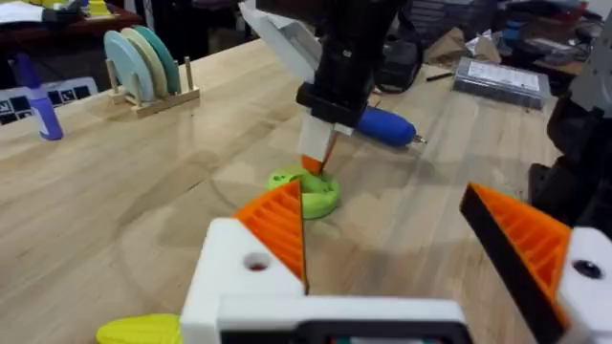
more remote of the spot at pixel (293, 143) and the spot at pixel (523, 41): The spot at pixel (523, 41).
more remote of the spot at pixel (44, 107) and the spot at pixel (505, 153): The spot at pixel (505, 153).
more remote of the spot at pixel (66, 182) and the spot at pixel (102, 276): The spot at pixel (66, 182).
